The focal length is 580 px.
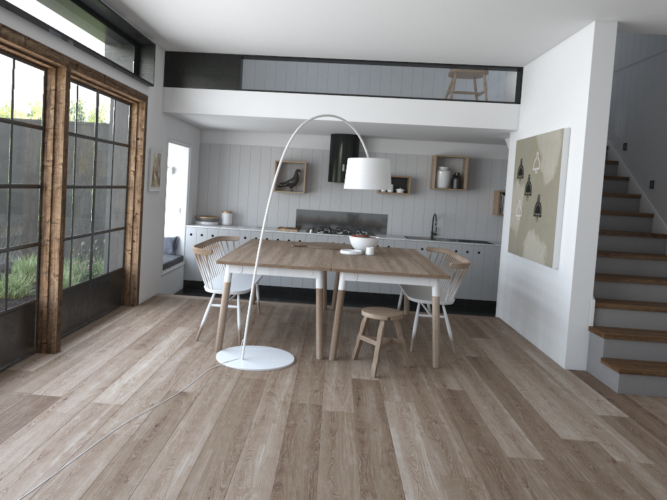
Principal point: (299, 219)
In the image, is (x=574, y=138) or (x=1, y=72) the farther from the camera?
(x=574, y=138)

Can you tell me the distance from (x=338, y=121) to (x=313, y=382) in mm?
3396

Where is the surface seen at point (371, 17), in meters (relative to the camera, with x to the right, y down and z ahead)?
(0.60, -1.71, 4.87)

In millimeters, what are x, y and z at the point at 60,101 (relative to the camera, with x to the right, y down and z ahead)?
(-1789, -876, 4295)

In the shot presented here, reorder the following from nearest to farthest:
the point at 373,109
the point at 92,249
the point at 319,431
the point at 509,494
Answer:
the point at 509,494, the point at 319,431, the point at 92,249, the point at 373,109

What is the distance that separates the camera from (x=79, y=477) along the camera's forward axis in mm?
2627

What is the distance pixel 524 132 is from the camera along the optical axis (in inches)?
245

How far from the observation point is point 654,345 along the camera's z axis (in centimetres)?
447

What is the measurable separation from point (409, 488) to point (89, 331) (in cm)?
337

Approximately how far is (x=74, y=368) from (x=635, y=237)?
5.08 meters

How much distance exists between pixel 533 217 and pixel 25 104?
453cm

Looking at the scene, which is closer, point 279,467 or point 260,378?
point 279,467

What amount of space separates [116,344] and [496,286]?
17.1 feet

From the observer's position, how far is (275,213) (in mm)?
8539

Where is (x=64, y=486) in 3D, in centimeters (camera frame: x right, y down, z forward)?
(-104, 118, 255)

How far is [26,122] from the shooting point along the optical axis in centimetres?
405

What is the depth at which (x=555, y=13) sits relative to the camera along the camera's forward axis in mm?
4506

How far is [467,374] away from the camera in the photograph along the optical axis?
449 cm

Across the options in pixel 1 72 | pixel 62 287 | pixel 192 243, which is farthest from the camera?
pixel 192 243

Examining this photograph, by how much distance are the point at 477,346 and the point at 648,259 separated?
1723 mm

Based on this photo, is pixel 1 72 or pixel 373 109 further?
pixel 373 109

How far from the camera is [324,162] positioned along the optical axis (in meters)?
8.46

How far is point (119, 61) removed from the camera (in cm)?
561
